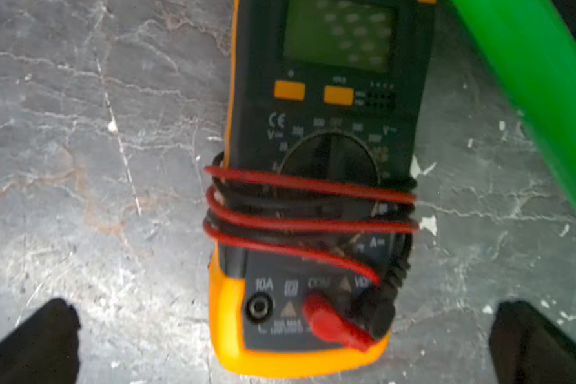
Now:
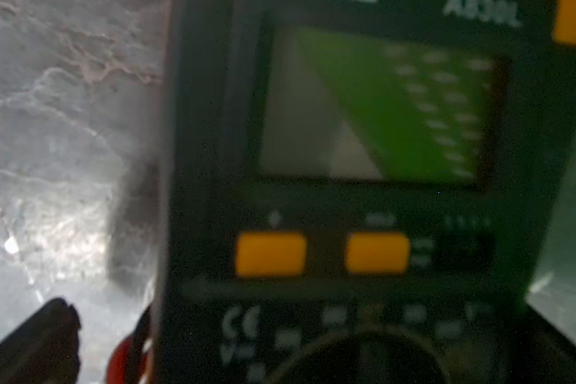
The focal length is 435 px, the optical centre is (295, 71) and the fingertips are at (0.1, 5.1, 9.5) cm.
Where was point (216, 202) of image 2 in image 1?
[265, 64]
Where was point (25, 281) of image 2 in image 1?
[118, 150]
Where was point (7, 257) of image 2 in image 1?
[109, 133]
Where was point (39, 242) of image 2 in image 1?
[130, 125]
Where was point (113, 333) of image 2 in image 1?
[167, 187]
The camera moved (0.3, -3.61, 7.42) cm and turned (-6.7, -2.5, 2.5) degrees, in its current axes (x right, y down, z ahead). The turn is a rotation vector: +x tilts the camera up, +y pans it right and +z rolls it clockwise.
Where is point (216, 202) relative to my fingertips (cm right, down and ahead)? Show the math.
Same point in image 1: (265, 64)
Lens distortion: small
With the camera's turn undone = (265, 64) rotated by (6.7, 2.5, -2.5) degrees = (282, 14)
Parallax in y = 14 - 202 = -188 px
Pixels from centre = 14 - 71 = -57 px
Depth = (focal length × move down - pixels from centre × move ahead) / parallax = (435 × (-3.61) - (-57) × 7.42) / (-188) = (-1570.35 - (-422.94)) / (-188) = -1147.41 / (-188) = 6.1 cm
Right of the camera = (x - centre x) × depth / focal length = (216 - 295) × 6.1 / 435 = -1.1 cm
Down from the camera = (y - centre y) × depth / focal length = (202 - 71) × 6.1 / 435 = 1.8 cm
Offset = (right, down, depth) - fingertips = (-1.1, 1.8, 6.1) - (0.1, 5.1, 9.5) = (-1.2, -3.3, -3.4) cm
Between the fingers? no
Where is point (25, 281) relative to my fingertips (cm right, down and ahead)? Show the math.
Same point in image 1: (118, 150)
Lens distortion: small
With the camera's turn undone = (118, 150) rotated by (6.7, 2.5, -2.5) degrees = (145, 104)
Parallax in y = 104 - 281 = -177 px
Pixels from centre = 104 - 71 = 33 px
Depth = (focal length × move down - pixels from centre × move ahead) / parallax = (435 × (-3.61) - 33 × 7.42) / (-177) = (-1570.35 - 244.86) / (-177) = -1815.21 / (-177) = 10.3 cm
Right of the camera ≈ -6.4 cm
Down from the camera ≈ 4.7 cm
Offset = (right, down, depth) - fingertips = (-6.4, 4.7, 10.3) - (0.1, 5.1, 9.5) = (-6.5, -0.4, 0.8) cm
Between the fingers? no
